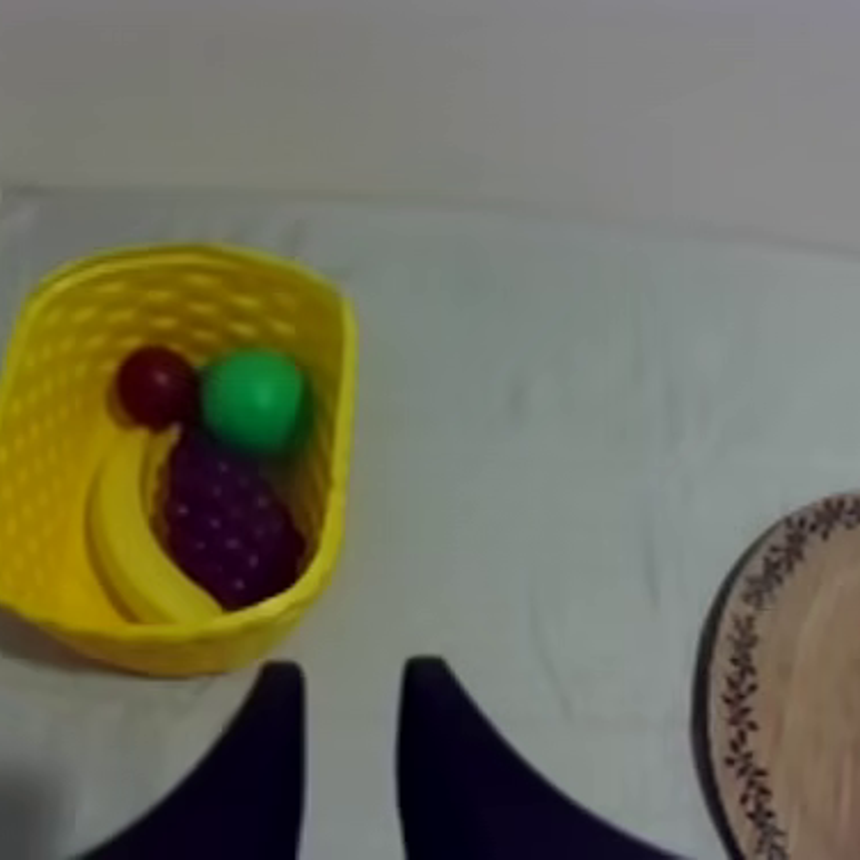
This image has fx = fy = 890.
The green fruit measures six centimetres across.
